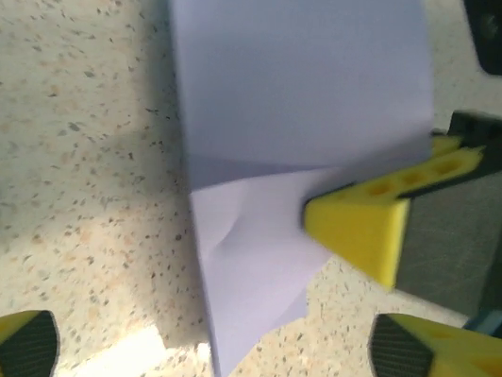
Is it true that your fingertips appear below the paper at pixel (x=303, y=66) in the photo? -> Yes.
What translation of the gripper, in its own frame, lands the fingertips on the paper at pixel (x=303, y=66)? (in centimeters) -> Travel 4 cm to the right, 5 cm up and 9 cm forward.
